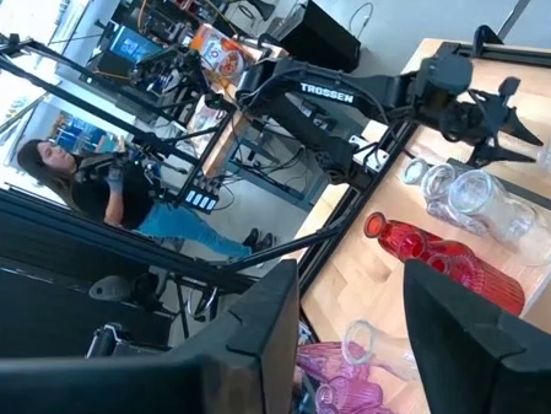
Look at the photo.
Looking at this photo, would you say point (130, 288) is nearer to the camera than point (295, 203)?
a) Yes
b) No
b)
Quick check: how far is point (146, 28) from point (352, 49)?
a) 7.9 feet
b) 5.5 feet
b)
How far does point (130, 288) sit from point (399, 53)?
a) 8.2 feet
b) 12.8 feet
a)
